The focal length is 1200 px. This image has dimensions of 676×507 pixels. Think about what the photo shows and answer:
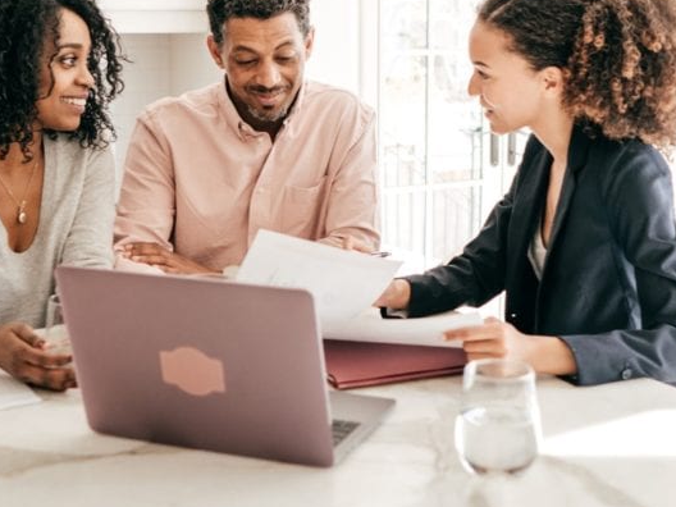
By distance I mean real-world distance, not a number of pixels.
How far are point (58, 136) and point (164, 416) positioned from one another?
35.3 inches

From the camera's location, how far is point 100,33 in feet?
7.09

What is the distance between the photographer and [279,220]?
102 inches

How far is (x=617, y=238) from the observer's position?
5.79 ft

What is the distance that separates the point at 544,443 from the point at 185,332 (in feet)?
1.32

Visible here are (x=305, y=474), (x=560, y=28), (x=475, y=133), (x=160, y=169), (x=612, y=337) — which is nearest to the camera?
(x=305, y=474)

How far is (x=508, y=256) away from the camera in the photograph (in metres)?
2.01

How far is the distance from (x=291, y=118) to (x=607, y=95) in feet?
3.09

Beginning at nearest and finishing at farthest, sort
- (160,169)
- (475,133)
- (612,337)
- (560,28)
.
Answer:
1. (612,337)
2. (560,28)
3. (160,169)
4. (475,133)

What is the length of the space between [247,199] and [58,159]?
62 centimetres

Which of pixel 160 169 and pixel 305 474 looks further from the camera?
pixel 160 169

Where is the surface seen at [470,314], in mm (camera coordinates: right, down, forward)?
(205, 94, 1860)

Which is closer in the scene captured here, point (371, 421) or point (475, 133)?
point (371, 421)

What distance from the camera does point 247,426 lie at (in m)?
1.25

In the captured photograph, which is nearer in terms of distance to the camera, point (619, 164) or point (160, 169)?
point (619, 164)

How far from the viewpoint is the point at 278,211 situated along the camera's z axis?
258 cm

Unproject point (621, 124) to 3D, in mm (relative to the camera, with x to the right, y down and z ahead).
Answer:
(422, -191, 1780)

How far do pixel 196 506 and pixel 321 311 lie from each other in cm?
44

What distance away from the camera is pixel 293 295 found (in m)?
1.16

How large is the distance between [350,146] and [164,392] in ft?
4.45

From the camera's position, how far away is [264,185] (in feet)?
8.40

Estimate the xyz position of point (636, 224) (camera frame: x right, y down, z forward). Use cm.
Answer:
(43, -4, 172)

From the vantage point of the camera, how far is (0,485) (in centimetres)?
120
